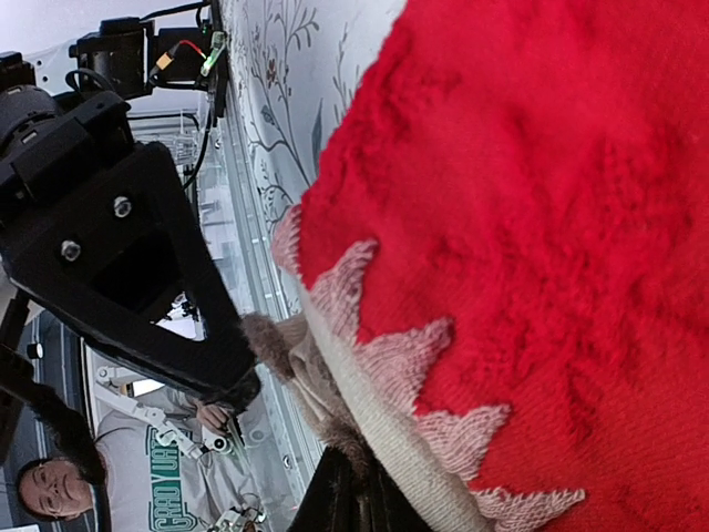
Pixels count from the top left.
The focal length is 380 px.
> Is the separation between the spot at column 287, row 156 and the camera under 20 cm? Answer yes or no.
Yes
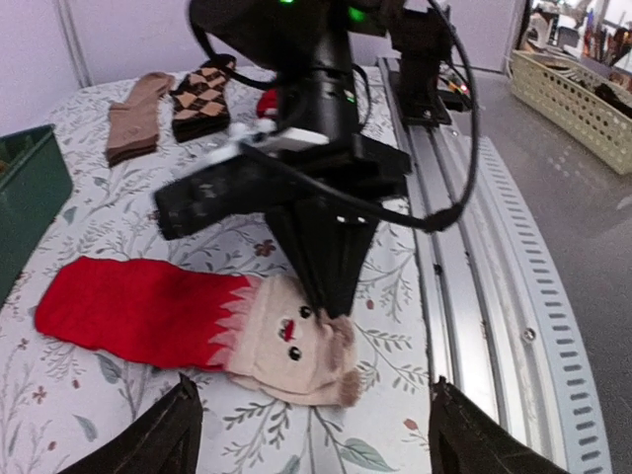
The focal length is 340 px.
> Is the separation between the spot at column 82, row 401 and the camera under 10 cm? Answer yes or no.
No
